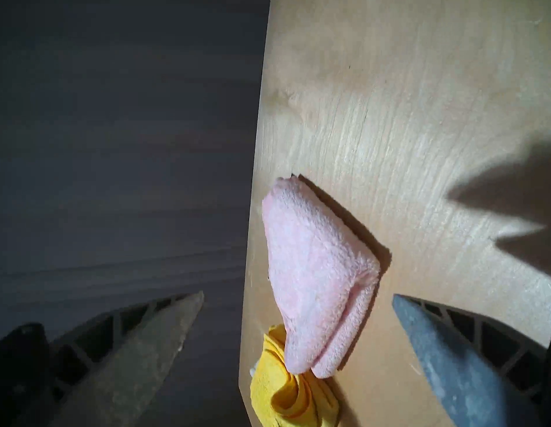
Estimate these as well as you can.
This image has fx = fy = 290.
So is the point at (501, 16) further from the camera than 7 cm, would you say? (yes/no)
yes
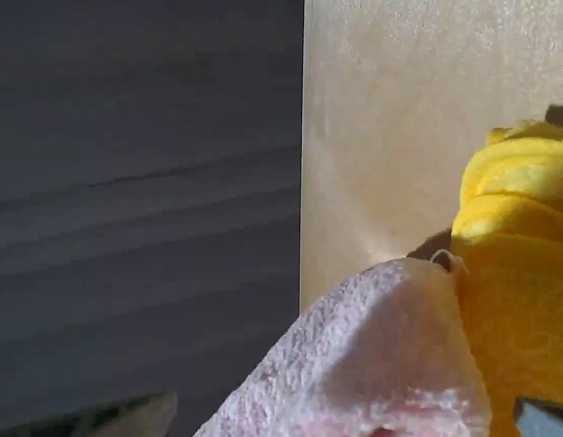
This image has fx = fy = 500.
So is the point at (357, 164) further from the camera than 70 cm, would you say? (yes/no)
no
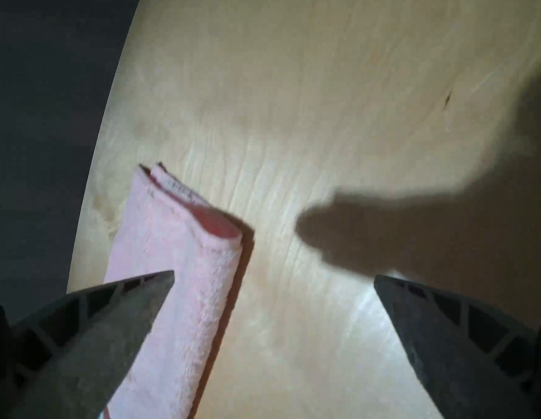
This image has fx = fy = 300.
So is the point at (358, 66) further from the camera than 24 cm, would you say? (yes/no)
no
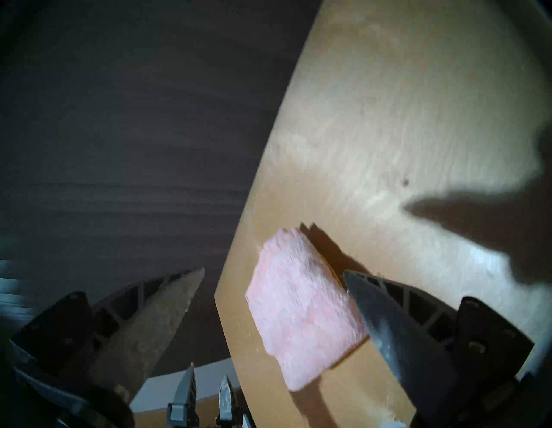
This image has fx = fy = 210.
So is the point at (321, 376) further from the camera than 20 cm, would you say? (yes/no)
yes
